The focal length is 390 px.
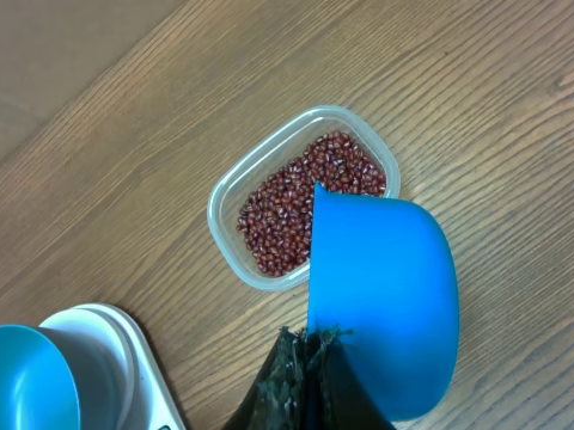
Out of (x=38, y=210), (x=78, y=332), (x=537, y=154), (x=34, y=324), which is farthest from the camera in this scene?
(x=38, y=210)

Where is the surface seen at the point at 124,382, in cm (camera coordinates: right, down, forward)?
(-15.2, 15.9, 37.9)

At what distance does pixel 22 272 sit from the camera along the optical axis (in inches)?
19.78

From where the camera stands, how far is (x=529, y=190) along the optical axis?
321mm

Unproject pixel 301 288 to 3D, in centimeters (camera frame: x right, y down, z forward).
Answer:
(1.5, 7.1, 37.6)

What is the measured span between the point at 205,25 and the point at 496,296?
1.442ft

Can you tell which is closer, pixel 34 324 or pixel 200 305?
pixel 200 305

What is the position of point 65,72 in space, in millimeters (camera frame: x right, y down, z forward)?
(-273, -177, 499)

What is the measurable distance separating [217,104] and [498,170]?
30.5 cm

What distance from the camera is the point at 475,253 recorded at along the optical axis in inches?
12.89

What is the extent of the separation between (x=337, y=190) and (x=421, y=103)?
0.419ft

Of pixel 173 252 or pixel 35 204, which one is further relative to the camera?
pixel 35 204

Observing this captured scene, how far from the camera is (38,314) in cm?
48.1

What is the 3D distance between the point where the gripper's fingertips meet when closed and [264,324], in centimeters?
29.8

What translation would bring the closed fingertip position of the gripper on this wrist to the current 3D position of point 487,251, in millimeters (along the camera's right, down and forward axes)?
(167, -2, 230)

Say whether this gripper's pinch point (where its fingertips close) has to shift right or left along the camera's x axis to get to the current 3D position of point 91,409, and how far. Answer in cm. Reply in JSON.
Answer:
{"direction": "left", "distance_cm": 16.5}

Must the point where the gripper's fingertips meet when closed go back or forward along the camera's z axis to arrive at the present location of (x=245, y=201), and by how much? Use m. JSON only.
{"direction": "forward", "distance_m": 0.272}

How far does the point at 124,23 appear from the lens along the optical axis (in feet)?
1.60

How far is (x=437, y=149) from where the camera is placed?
0.35 metres

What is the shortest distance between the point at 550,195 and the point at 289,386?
33.9cm

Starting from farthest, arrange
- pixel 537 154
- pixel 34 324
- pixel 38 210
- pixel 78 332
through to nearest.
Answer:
pixel 38 210 → pixel 34 324 → pixel 78 332 → pixel 537 154

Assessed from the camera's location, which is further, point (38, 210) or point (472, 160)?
point (38, 210)

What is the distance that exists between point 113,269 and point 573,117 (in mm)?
492

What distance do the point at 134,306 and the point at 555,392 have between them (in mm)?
408

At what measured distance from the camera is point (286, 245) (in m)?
0.33

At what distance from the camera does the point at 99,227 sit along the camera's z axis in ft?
1.56

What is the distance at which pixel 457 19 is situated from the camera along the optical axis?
0.37 metres
